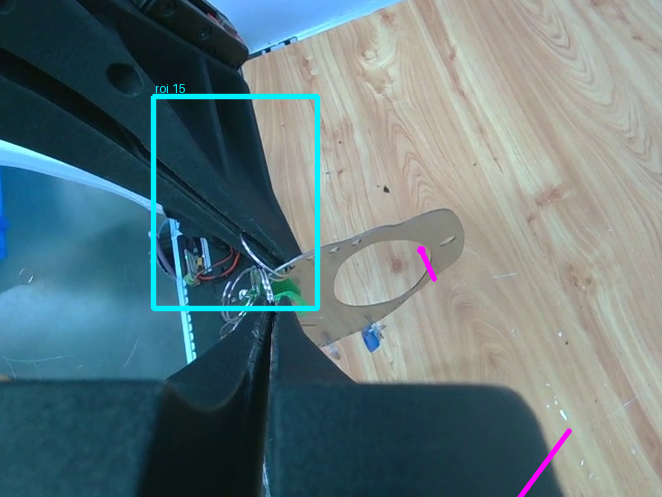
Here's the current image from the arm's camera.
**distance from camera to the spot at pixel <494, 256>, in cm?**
The estimated depth of the spot at pixel <494, 256> from the camera is 46.3 cm.

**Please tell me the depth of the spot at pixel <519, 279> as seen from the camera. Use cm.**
The scene depth at the spot at pixel <519, 279> is 45.2 cm.

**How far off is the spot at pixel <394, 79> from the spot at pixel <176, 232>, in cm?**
The straight-line distance between the spot at pixel <176, 232> and the spot at pixel <394, 79> is 33.0 cm.

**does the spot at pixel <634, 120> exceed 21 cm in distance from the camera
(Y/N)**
Y

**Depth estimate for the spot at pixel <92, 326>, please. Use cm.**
Seen from the camera, the spot at pixel <92, 326> lies at a depth of 52.0 cm.

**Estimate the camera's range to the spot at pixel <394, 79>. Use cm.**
Relative to the camera, the spot at pixel <394, 79> sits at a depth of 55.4 cm.

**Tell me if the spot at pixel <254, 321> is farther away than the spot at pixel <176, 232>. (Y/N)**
N

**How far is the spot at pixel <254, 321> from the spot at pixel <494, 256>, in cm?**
A string stretched from the spot at pixel <254, 321> to the spot at pixel <494, 256> would measure 39.4 cm.

